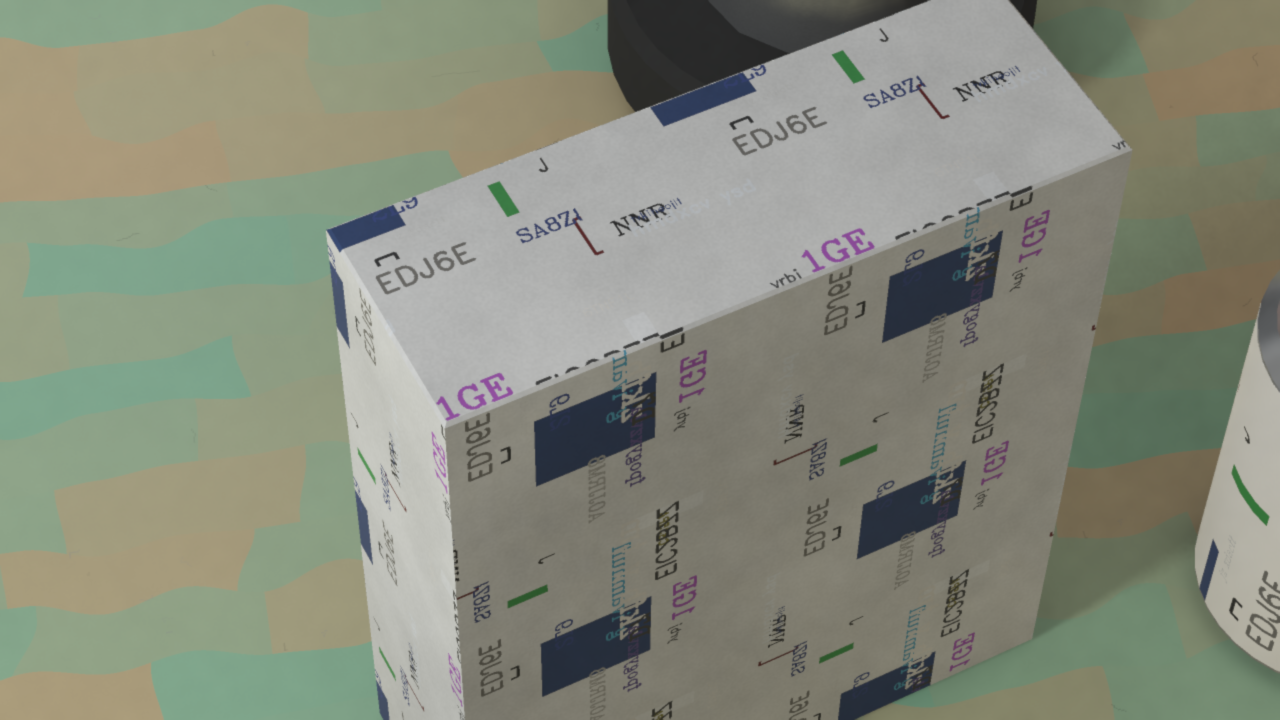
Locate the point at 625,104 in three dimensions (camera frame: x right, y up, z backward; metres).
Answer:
(-0.004, 0.079, -0.940)

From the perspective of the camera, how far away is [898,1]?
894mm

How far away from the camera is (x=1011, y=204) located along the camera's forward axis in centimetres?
65.7

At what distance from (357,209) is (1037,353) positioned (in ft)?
0.90

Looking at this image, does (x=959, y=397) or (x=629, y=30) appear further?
(x=629, y=30)

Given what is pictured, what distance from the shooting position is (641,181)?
2.154ft

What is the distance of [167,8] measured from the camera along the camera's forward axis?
963mm

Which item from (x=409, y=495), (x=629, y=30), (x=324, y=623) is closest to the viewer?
(x=409, y=495)

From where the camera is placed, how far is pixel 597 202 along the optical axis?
65.3 cm

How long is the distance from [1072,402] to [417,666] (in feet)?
0.56

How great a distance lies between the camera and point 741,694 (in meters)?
0.76

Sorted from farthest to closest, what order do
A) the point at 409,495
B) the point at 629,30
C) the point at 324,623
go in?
1. the point at 629,30
2. the point at 324,623
3. the point at 409,495

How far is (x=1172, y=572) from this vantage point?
835mm

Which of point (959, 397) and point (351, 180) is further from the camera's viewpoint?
point (351, 180)

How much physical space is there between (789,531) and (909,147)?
10.3cm

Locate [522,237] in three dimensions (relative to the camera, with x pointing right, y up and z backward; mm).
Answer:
(-25, 26, -647)

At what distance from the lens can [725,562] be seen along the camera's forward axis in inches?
27.99

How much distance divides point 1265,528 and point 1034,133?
0.16 metres

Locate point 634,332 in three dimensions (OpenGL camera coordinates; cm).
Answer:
(-0.1, 0.6, -63.1)

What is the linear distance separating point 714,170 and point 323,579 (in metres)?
0.22

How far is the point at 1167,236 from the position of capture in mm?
909

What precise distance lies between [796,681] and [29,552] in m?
0.22

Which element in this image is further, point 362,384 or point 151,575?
point 151,575
